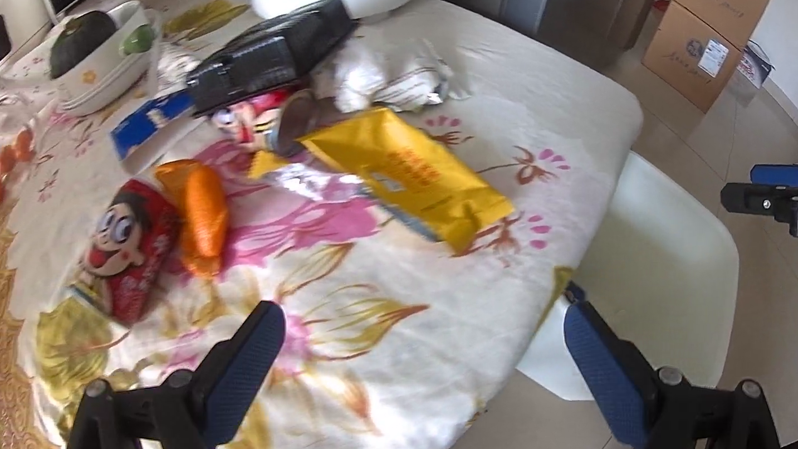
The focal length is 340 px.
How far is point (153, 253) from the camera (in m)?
0.155
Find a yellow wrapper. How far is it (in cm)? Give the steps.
Position in the image: (415, 170)
Opposite edges: (337, 123), (489, 227)
Size in pixels = √((489 - 337)² + (227 - 123)²) = 184 px
Physical size ≈ 11.7 cm
Depth = focal length × physical size / size in pixels = 340 × 11.7 / 184 = 21.6 cm
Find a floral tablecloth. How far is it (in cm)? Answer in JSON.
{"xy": [382, 304], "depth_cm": 17.5}
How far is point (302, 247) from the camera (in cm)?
19.1
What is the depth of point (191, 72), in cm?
18.5
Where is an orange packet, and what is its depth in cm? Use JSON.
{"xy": [200, 216], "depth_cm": 17.4}
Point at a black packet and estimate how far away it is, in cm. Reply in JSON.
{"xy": [271, 54], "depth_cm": 17.0}
